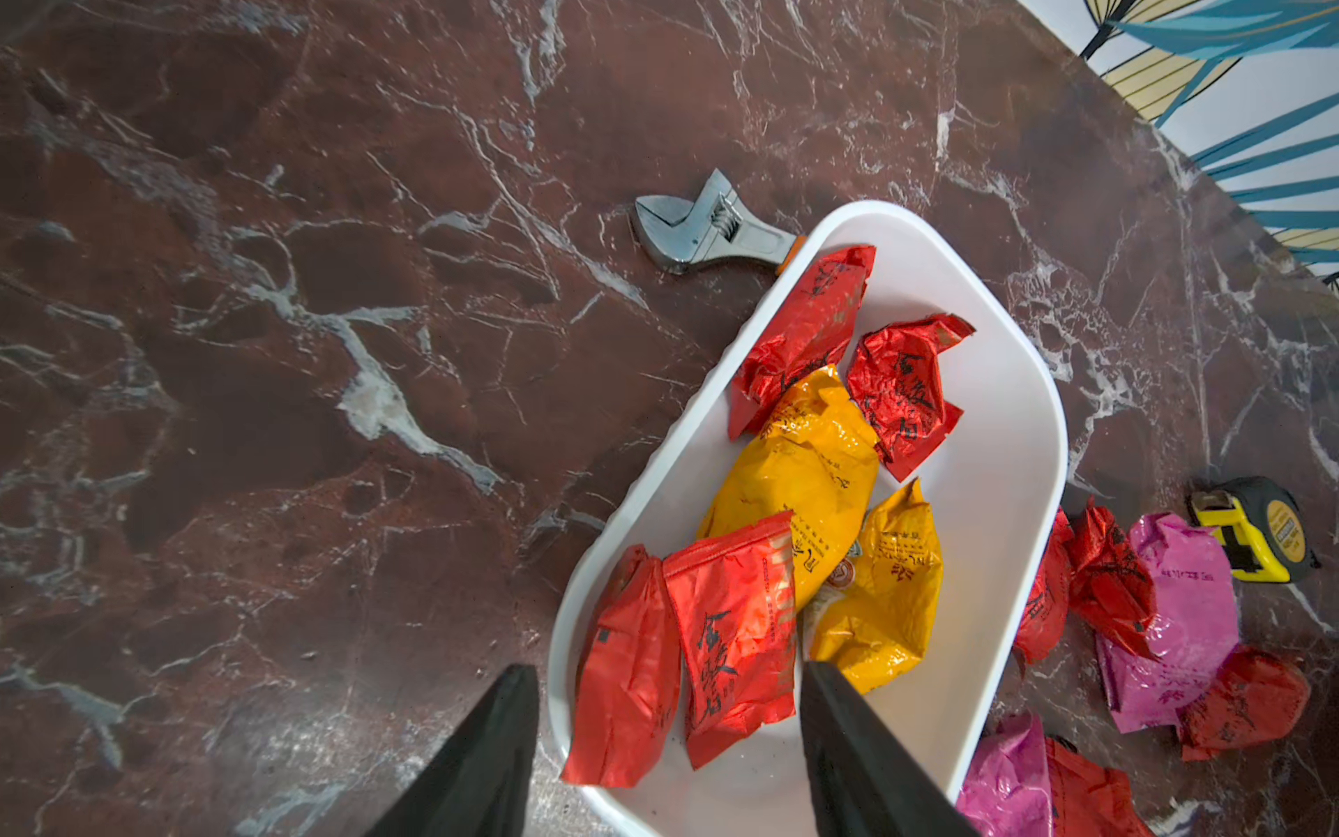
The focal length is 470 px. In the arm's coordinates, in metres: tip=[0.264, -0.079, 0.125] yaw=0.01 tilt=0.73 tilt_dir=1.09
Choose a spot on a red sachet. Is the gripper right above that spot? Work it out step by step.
Red sachet: pixel (806, 338)
Going straight down, the gripper lands at: (618, 636)
Gap right in the picture ≈ 0.084 m
Gap up in the picture ≈ 0.095 m
Picture right, in the arm's axes = (cos(yaw), sin(yaw)) = (cos(0.01), sin(0.01)) = (1.000, 0.010)
Picture up, in the arm's axes = (-sin(yaw), cos(yaw)) = (-0.010, 1.000)
Move = gap right × picture right + gap up × picture up = 0.084 × (1.000, 0.010) + 0.095 × (-0.010, 1.000) = (0.083, 0.096) m
Goal = tip + move = (0.264, -0.079) + (0.083, 0.096) = (0.347, 0.017) m
Distance to move = √(0.083² + 0.096²) = 0.127 m
Lined up (within 0.02 m)? 0.127 ≥ 0.02, so no
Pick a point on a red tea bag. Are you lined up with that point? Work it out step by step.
Red tea bag: pixel (630, 675)
Going straight down, the gripper lands at: (618, 636)
Gap right in the picture ≈ 0.004 m
Gap up in the picture ≈ -0.010 m
Picture right, in the arm's axes = (cos(yaw), sin(yaw)) = (cos(0.01), sin(0.01)) = (1.000, 0.010)
Picture up, in the arm's axes = (-sin(yaw), cos(yaw)) = (-0.010, 1.000)
Move = gap right × picture right + gap up × picture up = 0.004 × (1.000, 0.010) + (-0.010) × (-0.010, 1.000) = (0.004, -0.010) m
Goal = tip + move = (0.264, -0.079) + (0.004, -0.010) = (0.268, -0.089) m
Distance to move = √(0.004² + (-0.010)²) = 0.011 m
Lined up (within 0.02 m)? 0.011 < 0.02, so yes
